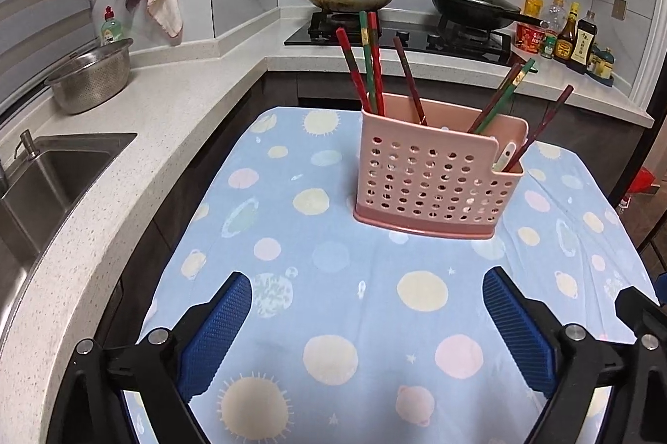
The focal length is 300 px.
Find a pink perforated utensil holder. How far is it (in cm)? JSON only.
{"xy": [430, 182], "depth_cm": 31.3}
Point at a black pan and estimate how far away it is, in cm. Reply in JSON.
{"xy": [468, 7], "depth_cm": 76.9}
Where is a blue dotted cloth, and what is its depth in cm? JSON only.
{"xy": [368, 378], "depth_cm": 22.7}
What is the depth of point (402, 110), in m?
0.33
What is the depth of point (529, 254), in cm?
34.2
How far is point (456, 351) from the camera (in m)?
0.25
